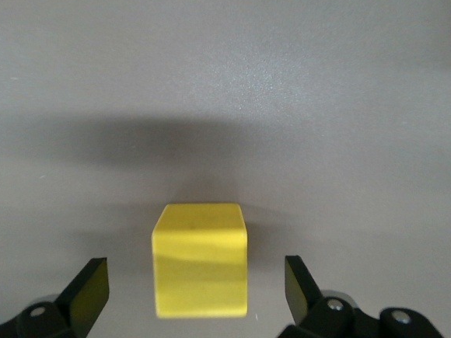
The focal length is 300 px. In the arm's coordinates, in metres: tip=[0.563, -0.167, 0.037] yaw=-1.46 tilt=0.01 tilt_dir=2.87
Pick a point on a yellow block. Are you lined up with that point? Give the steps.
Yellow block: pixel (200, 260)
Spot straight below the gripper: (196, 262)
Offset right in the picture ~ 0.003 m
Offset up in the picture ~ 0.006 m
Picture right, in the arm's axes = (cos(yaw), sin(yaw)) = (cos(-1.46), sin(-1.46)) = (0.111, -0.994)
Picture up, in the arm's axes = (-sin(yaw), cos(yaw)) = (0.994, 0.111)
Move = offset right * picture right + offset up * picture up = 0.003 * (0.111, -0.994) + 0.006 * (0.994, 0.111) = (0.006, -0.002) m
New position = tip + move = (0.563, -0.167) + (0.006, -0.002) = (0.569, -0.169) m
Length of the move = sqrt(0.006**2 + (-0.002)**2) = 0.006 m
Lined up (within 0.02 m)? 0.006 < 0.02, so yes
